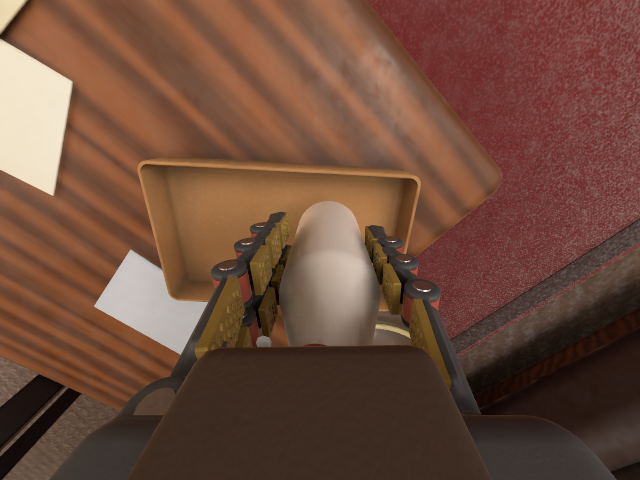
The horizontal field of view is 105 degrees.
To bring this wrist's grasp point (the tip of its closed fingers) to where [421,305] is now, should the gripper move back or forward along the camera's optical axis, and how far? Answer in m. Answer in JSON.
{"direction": "back", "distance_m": 0.073}

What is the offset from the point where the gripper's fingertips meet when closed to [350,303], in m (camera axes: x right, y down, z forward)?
(0.008, 0.022, -0.060)

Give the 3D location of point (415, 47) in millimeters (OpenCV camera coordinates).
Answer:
(227, -457, 581)

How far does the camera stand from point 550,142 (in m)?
0.660

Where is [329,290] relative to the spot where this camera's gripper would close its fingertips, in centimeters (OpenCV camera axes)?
(-0.1, 1.7, -5.7)

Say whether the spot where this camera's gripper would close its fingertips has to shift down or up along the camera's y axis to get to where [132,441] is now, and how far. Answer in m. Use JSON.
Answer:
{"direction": "down", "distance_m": 0.028}

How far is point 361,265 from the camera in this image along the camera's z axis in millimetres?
131

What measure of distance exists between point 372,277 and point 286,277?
0.047 m

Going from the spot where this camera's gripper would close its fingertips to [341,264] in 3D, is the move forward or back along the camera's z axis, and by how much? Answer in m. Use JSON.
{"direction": "back", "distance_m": 0.043}

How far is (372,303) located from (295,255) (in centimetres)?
5.2

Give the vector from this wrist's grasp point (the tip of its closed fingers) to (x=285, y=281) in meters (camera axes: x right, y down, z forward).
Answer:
(-0.024, 0.016, -0.036)

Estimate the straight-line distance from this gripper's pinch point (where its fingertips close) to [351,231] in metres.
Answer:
0.021

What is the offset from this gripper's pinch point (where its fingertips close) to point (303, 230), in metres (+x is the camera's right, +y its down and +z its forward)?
(-0.017, -0.014, 0.012)

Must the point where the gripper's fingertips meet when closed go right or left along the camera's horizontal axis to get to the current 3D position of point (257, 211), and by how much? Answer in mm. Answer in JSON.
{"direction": "left", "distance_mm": 87}

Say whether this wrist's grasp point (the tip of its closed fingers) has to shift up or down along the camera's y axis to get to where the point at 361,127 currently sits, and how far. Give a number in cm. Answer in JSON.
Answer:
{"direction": "up", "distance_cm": 13.6}

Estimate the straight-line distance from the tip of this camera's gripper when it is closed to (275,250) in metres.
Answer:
0.043

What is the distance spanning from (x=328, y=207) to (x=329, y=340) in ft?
0.452

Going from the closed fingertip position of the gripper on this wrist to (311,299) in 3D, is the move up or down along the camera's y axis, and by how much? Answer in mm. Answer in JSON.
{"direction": "down", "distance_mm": 20}

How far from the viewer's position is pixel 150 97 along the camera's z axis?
0.273m

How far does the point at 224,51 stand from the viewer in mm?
254
